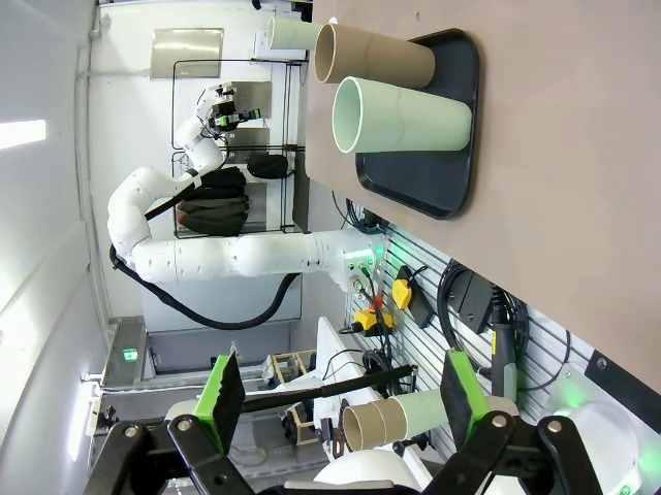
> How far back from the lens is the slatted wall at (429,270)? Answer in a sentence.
The estimated depth of the slatted wall at (429,270) from the camera is 79.4 cm.
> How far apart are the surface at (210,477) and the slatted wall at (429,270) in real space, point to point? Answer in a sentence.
From the surface at (210,477) to the slatted wall at (429,270) it is 75.8 cm.
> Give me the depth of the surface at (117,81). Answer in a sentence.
The surface at (117,81) lies at roughly 347.7 cm from the camera.
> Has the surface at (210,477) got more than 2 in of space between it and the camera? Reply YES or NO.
YES
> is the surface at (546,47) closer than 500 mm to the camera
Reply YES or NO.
YES
